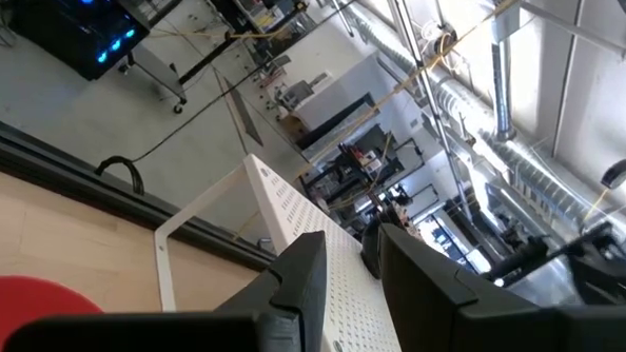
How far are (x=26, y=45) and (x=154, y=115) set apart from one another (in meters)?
0.78

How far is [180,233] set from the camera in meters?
0.39

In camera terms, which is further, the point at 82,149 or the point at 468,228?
the point at 468,228

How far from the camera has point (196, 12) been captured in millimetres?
3245

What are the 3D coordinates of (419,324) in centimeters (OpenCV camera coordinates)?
(2.3, 3.2, 7.2)

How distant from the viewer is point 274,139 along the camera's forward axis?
3.58 m

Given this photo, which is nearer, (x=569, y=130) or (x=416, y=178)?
(x=569, y=130)

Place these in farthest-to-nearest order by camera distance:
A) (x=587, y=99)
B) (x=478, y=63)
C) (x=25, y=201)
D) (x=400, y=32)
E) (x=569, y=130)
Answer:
1. (x=400, y=32)
2. (x=478, y=63)
3. (x=569, y=130)
4. (x=587, y=99)
5. (x=25, y=201)

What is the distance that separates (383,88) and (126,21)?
2.62 m

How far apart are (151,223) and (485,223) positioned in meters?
3.90

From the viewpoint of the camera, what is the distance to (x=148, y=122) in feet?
7.21

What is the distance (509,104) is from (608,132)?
721mm

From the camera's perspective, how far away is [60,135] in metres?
1.47

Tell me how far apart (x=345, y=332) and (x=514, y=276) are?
935mm

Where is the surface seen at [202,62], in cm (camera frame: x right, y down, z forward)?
(-86.5, -89.0, 268.5)

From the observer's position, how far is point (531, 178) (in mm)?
3188

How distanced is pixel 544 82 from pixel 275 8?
2.23 metres

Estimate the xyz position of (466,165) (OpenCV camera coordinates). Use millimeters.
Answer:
(1737, -113, 3832)

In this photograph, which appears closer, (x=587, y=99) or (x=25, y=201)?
(x=25, y=201)

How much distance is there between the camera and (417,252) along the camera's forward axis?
8.2 centimetres

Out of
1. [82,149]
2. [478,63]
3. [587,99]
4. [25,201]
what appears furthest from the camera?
[478,63]

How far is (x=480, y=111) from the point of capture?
3.39m

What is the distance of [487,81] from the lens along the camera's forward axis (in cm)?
319.0
